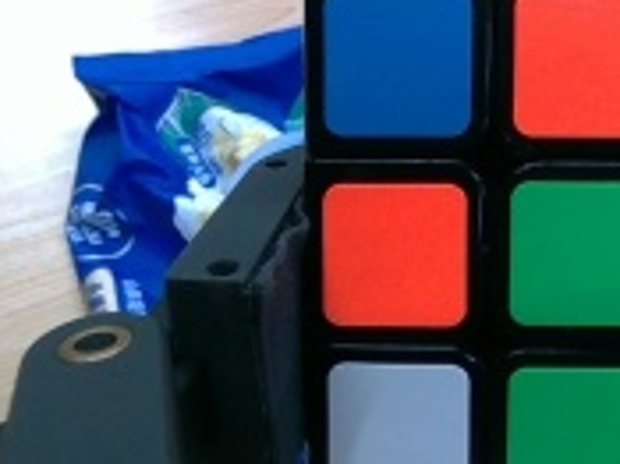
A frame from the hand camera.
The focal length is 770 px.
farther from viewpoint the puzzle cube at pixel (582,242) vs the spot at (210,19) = spot at (210,19)
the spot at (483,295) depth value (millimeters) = 86
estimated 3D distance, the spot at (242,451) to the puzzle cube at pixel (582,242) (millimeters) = 42
